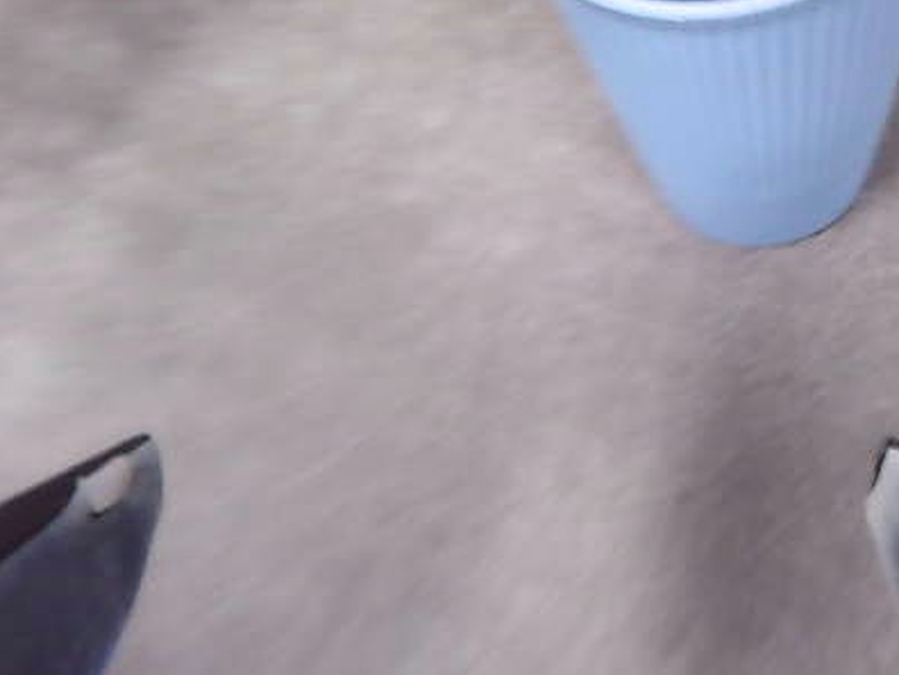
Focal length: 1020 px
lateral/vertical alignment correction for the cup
In its own frame, the gripper should go toward the cup by 39 mm right and 48 mm up.
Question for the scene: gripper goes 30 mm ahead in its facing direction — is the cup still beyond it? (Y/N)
Y
